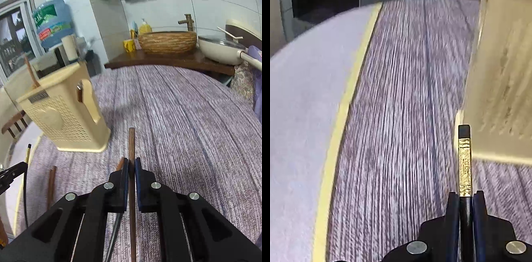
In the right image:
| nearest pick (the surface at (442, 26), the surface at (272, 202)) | the surface at (272, 202) |
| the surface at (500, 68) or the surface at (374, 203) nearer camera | the surface at (500, 68) |
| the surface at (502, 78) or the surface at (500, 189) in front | the surface at (502, 78) |
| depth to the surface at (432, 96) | 27.5 centimeters |
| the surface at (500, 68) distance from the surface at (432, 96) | 12.9 centimeters |
